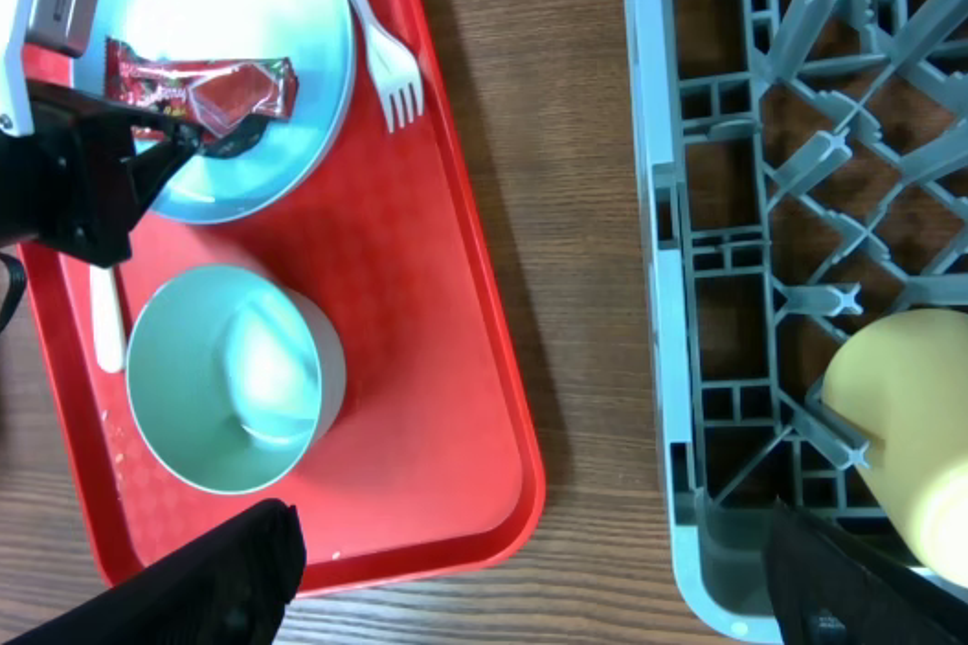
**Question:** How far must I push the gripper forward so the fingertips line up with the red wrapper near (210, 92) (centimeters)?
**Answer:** 26.2

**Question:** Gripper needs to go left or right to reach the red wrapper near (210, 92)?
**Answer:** left

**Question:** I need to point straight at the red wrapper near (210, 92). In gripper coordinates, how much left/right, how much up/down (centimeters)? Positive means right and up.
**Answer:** [-17.3, 4.7]

